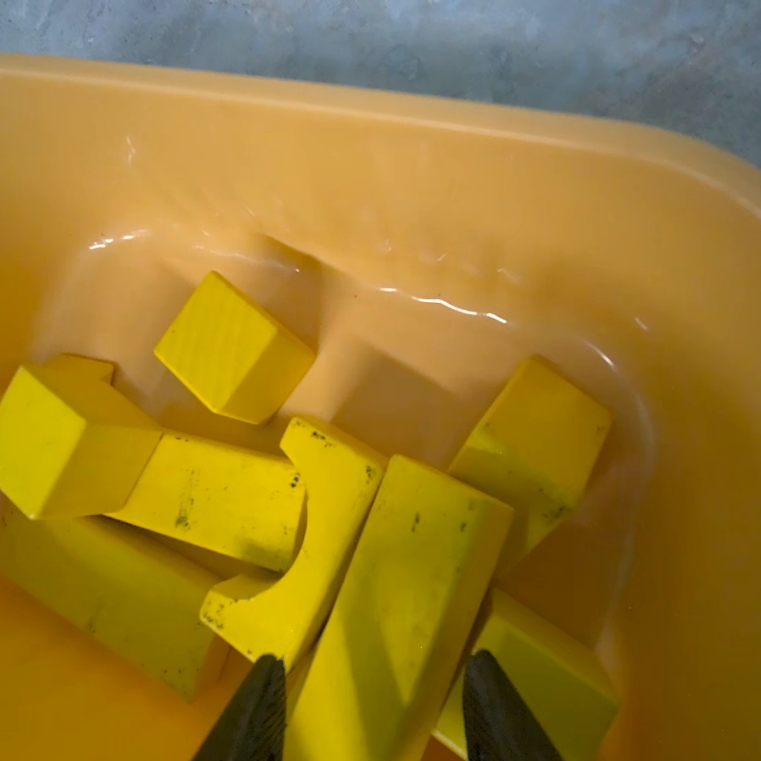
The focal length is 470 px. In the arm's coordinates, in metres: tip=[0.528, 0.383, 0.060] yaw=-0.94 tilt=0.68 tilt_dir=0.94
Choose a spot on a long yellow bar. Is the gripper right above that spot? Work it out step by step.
Long yellow bar: at (399, 612)
Spot straight below the gripper: (373, 662)
Offset right in the picture ≈ 0.006 m
Offset up in the picture ≈ 0.010 m
Picture right, in the arm's axes = (cos(yaw), sin(yaw)) = (cos(-0.94), sin(-0.94)) = (0.590, -0.808)
Picture up, in the arm's axes = (-sin(yaw), cos(yaw)) = (0.808, 0.590)
Move = offset right * picture right + offset up * picture up = 0.006 * (0.590, -0.808) + 0.010 * (0.808, 0.590) = (0.012, 0.001) m
New position = tip + move = (0.528, 0.383) + (0.012, 0.001) = (0.540, 0.384) m
Length of the move = sqrt(0.012^2 + 0.001^2) = 0.012 m
Lined up (within 0.02 m)? 0.012 < 0.02, so yes
